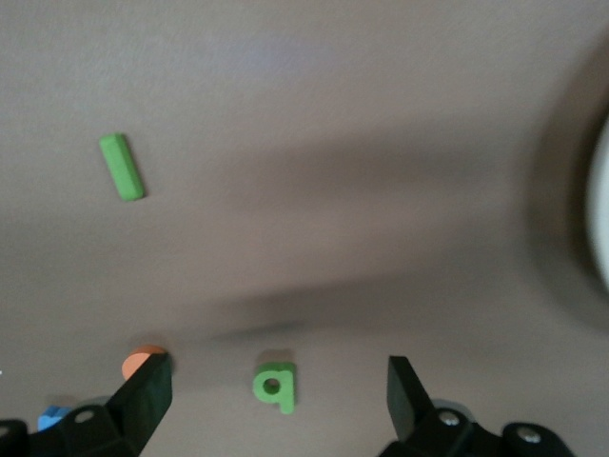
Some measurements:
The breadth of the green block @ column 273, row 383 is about 2.4 centimeters.
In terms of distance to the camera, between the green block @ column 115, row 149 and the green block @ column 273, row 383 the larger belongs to the green block @ column 273, row 383.
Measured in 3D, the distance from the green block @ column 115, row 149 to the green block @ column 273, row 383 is 15.6 centimeters.
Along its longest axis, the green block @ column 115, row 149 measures 3.2 centimeters.
